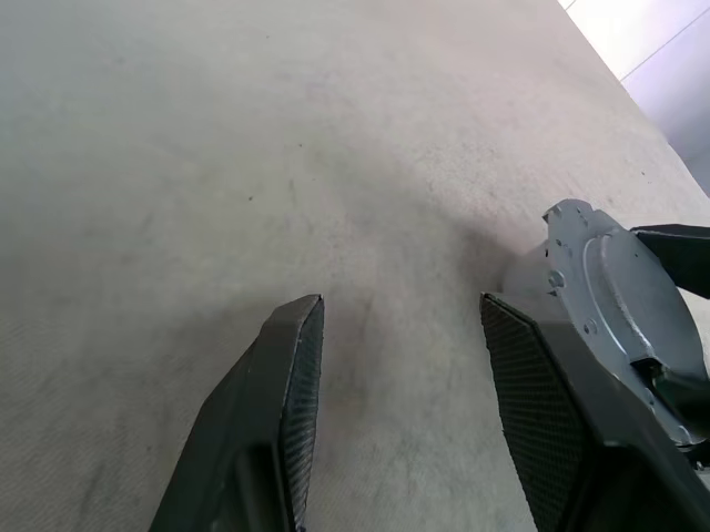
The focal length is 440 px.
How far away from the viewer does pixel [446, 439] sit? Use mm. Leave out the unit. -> 119
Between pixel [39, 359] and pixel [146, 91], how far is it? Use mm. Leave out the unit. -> 83
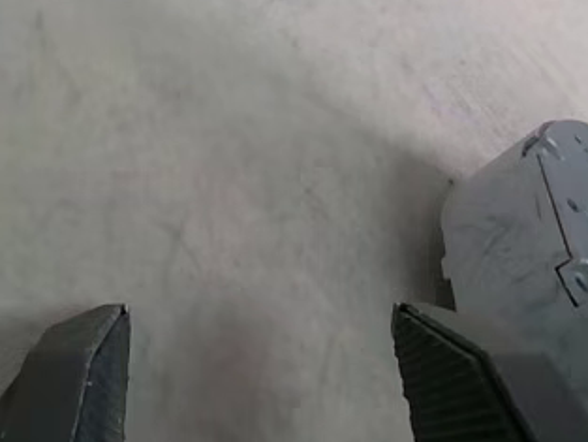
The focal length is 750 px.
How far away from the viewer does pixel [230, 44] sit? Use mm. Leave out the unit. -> 164
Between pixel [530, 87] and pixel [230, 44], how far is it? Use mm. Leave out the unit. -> 130
